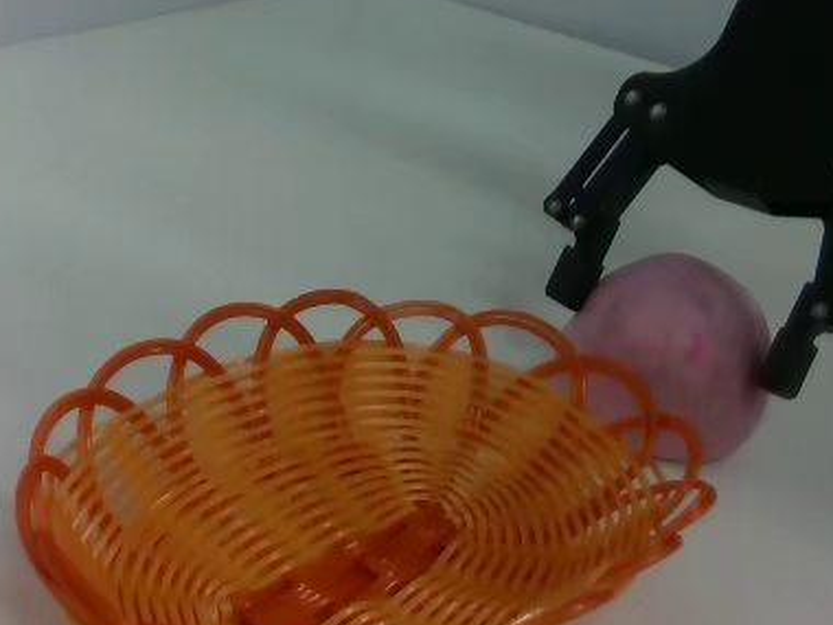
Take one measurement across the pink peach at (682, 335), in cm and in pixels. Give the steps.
True span ~ 5.6 cm
Edges: (612, 275), (763, 405)
Span in the image = sqrt((763 - 612)**2 + (405 - 275)**2) = 199 px
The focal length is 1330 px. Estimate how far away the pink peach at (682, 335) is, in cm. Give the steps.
Depth = focal length * true span / span in the image = 1330 * 5.6 / 199 = 37.4 cm
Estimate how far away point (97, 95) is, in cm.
58.8
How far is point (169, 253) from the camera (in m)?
0.456
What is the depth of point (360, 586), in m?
0.305
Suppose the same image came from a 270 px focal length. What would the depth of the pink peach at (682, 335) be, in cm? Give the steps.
Depth = focal length * true span / span in the image = 270 * 5.6 / 199 = 7.6 cm
